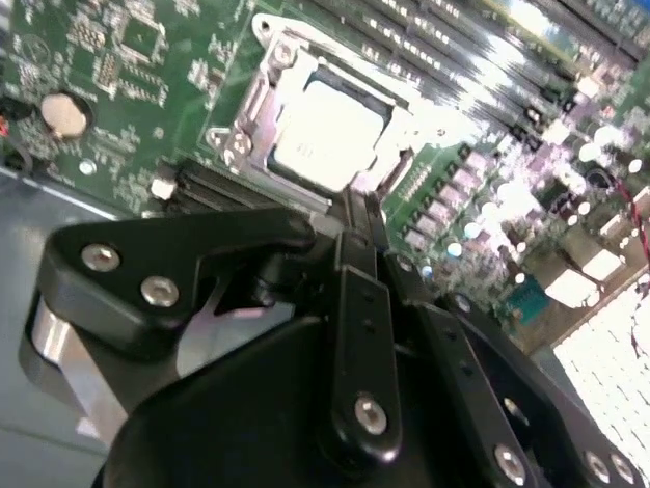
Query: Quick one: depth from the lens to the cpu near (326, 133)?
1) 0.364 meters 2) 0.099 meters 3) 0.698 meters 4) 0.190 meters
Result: 4
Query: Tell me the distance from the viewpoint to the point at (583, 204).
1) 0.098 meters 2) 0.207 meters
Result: 2
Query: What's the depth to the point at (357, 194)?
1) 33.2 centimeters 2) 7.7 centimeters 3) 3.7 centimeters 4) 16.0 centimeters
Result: 4
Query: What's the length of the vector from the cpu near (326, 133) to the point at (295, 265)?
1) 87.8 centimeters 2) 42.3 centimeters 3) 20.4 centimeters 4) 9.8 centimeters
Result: 4
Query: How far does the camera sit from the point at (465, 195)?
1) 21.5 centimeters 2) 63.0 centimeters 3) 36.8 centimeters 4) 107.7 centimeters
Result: 1
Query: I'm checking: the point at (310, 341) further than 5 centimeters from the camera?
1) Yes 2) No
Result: 1
